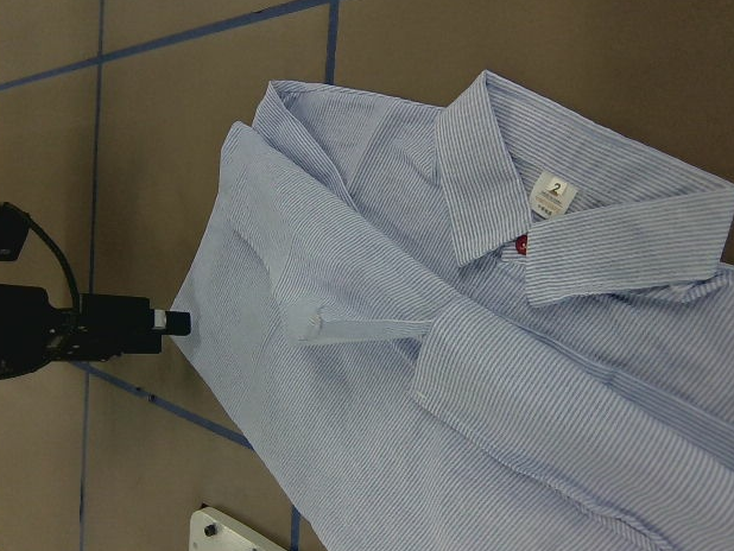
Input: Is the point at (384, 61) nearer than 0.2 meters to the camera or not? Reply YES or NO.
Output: NO
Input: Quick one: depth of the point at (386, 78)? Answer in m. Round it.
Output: The depth is 0.41 meters.
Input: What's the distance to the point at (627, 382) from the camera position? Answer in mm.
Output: Estimated at 308 millimeters.
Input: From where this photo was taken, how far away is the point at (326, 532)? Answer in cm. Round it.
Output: The camera is 43 centimeters from the point at (326, 532).
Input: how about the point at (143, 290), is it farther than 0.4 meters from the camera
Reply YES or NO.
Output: YES
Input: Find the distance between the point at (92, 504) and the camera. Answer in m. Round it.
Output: I'd say 0.71 meters.
